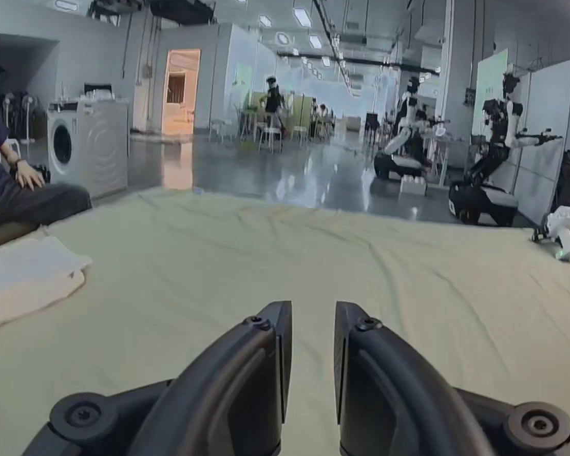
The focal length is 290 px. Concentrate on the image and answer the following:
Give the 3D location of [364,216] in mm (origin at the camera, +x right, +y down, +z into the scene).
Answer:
(289, -37, 1029)

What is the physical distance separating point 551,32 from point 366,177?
6.731 m

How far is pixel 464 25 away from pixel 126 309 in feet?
22.177

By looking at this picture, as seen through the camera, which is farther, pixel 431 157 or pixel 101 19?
pixel 101 19

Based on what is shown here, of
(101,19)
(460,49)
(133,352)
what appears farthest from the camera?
(101,19)

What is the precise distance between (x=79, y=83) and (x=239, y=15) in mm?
4422

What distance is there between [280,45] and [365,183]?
5543 millimetres

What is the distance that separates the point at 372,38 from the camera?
6443 millimetres

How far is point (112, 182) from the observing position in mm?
2324

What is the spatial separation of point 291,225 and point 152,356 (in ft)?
1.978

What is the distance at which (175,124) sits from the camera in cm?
687.2

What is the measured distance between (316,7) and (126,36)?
4.931 m

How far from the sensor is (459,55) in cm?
437.0

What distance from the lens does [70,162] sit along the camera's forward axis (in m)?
1.936

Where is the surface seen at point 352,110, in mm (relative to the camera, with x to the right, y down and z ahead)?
(1674, -2971, 6788)

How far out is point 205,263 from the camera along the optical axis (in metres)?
0.651

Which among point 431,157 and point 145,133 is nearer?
point 431,157

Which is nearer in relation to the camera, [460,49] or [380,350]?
[380,350]

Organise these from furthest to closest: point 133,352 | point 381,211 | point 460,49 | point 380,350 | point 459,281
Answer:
point 460,49, point 381,211, point 459,281, point 133,352, point 380,350

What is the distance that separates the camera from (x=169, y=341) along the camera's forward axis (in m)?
0.414

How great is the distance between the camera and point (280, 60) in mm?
6809

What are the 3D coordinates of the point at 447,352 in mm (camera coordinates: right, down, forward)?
(261, 218, 410)

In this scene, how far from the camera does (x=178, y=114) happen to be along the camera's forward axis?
6785mm
